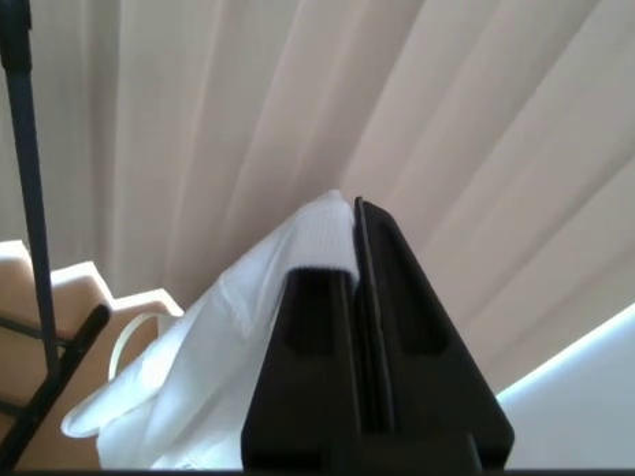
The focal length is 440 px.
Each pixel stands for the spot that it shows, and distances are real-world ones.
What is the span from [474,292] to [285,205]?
41.2 centimetres

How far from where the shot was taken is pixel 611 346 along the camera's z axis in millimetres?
866

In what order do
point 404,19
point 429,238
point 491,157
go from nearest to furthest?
point 404,19 < point 491,157 < point 429,238

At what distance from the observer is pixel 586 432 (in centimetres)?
84.8

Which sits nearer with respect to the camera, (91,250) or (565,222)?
(565,222)

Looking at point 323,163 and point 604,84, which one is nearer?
point 604,84

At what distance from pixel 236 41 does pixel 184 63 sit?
113mm

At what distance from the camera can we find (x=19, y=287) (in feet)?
3.53

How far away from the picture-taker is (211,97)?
2.427 feet

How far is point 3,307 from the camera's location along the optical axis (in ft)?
3.38

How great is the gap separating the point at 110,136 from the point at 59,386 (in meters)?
0.55

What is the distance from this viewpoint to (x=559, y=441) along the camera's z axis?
2.969 feet

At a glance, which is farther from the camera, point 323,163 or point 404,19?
point 323,163

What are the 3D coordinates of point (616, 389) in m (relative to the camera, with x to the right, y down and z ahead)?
(0.552, 0.279, 0.818)

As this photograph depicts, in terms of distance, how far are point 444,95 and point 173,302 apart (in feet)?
2.77

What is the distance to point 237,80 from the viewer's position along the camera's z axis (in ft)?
2.28

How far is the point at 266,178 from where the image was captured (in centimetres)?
80.6

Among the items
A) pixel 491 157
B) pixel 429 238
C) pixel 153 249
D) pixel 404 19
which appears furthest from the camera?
pixel 153 249

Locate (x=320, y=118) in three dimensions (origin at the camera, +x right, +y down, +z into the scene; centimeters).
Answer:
(0.6, -19.1, 70.9)

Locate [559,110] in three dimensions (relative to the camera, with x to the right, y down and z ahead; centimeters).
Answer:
(33.4, -17.7, 61.2)

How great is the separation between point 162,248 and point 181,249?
0.05 metres

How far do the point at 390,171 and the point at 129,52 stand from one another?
0.45 metres

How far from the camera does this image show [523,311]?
2.949 ft
